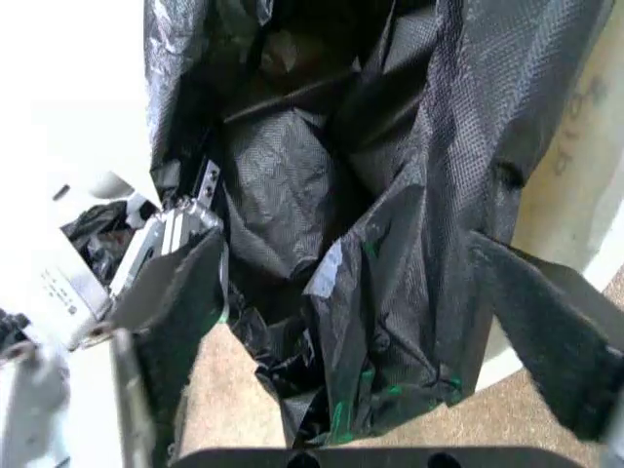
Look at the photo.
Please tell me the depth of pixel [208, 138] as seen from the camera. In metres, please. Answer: I'd say 0.219 metres.
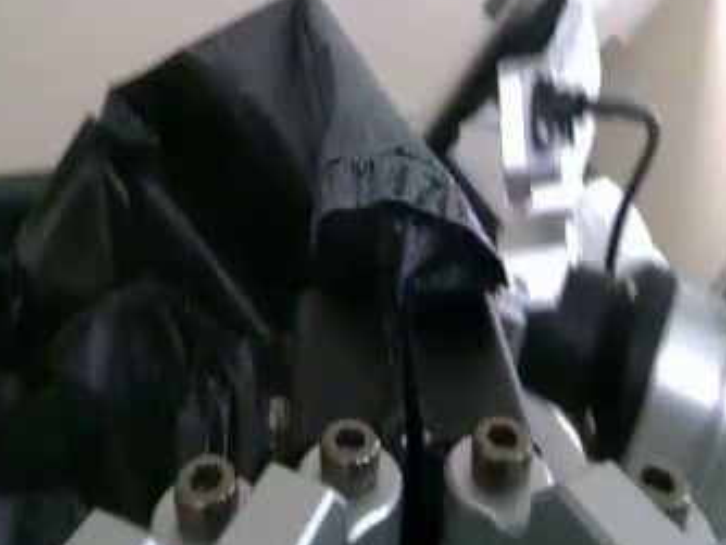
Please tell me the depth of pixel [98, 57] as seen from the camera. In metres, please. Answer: I'd say 0.817 metres.
